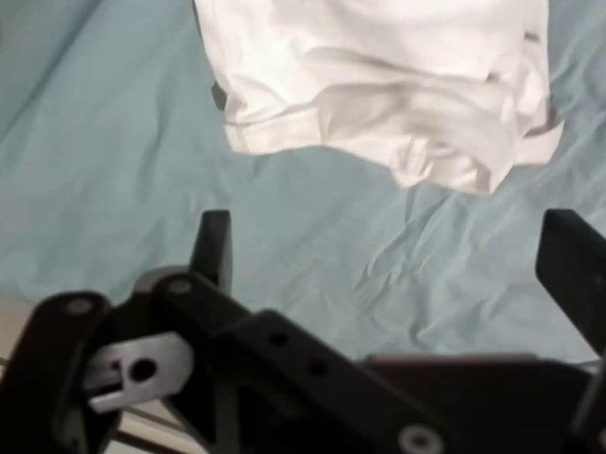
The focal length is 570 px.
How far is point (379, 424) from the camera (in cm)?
7.2
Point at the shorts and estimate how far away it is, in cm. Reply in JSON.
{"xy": [379, 10], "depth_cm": 37.1}
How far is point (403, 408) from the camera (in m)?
0.074
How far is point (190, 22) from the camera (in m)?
0.467
